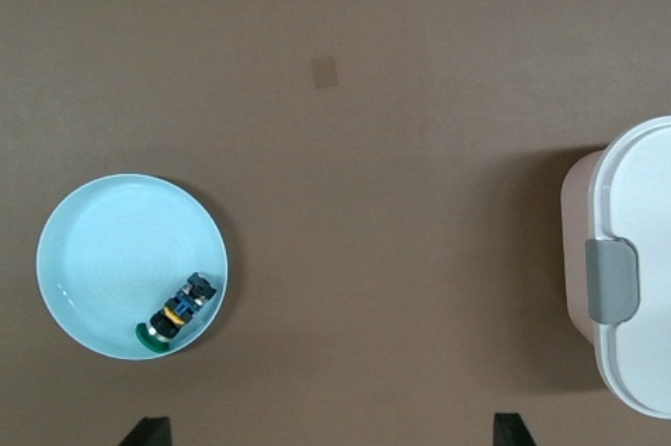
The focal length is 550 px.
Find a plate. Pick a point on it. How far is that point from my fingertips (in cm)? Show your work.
Where the fingertips would meet: at (336, 424), depth ≈ 16.4 cm
Plate: at (121, 244), depth ≈ 54.7 cm
Ahead = object depth - fingertip depth = 54.7 - 16.4 = 38.3 cm
Right of the fingertips ≈ -24.1 cm
Down from the fingertips ≈ -3.7 cm
Distance = √(ahead² + right² + down²) = √(38.3² + (-24.1)² + (-3.7)²) = 45.4 cm
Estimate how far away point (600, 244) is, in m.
0.406
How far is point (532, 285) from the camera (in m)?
0.566
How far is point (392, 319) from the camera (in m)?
0.565
